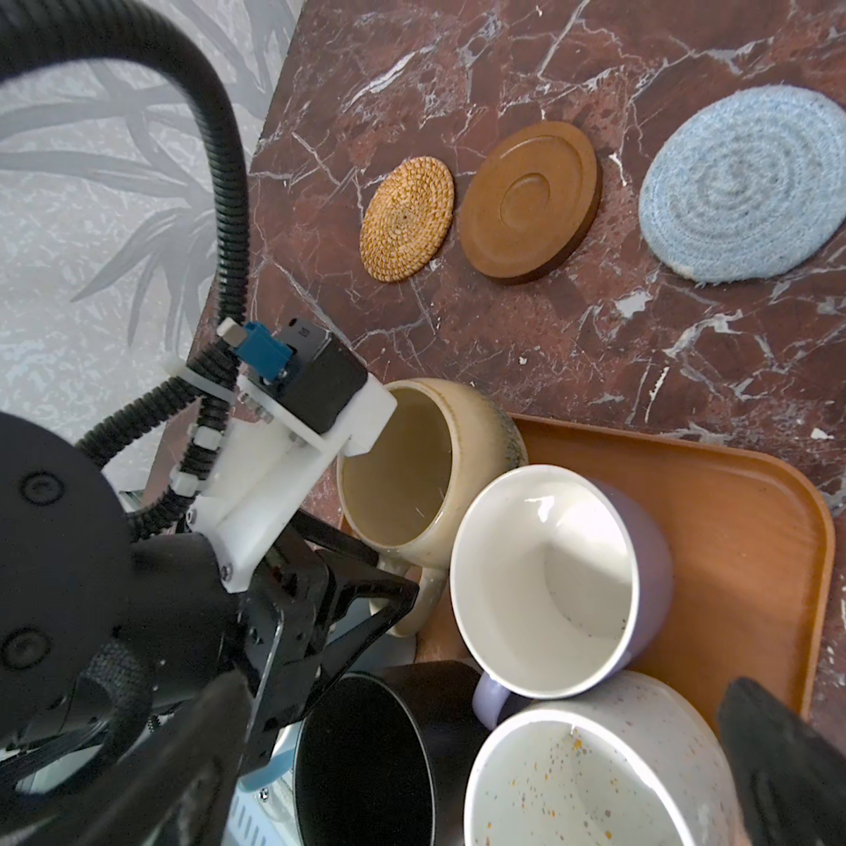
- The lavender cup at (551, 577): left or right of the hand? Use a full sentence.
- To bring the tool in line with the lavender cup at (551, 577), nudge it right.
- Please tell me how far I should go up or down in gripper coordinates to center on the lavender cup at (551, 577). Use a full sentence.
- For the arm to point straight at the lavender cup at (551, 577), its up/down shift in the tool frame is 102 millimeters down.
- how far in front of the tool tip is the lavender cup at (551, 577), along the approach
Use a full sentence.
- The along-axis distance from the fingertips to the lavender cup at (551, 577) works out to 139 millimeters.
